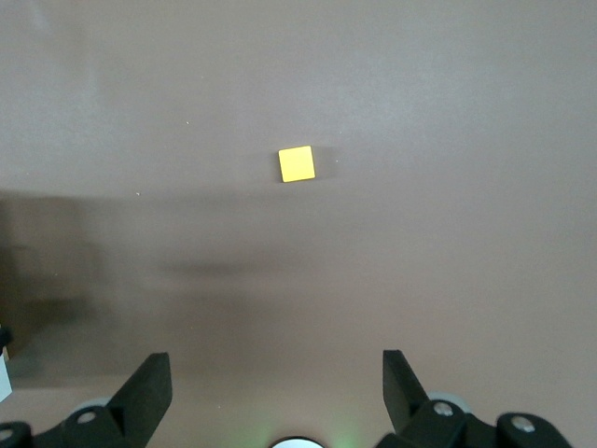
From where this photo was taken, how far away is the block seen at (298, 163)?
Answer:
56.2 cm.
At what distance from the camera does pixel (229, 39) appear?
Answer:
56.4 cm.
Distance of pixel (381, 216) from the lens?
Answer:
61.5 cm.
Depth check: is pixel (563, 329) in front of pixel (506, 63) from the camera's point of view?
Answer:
No.
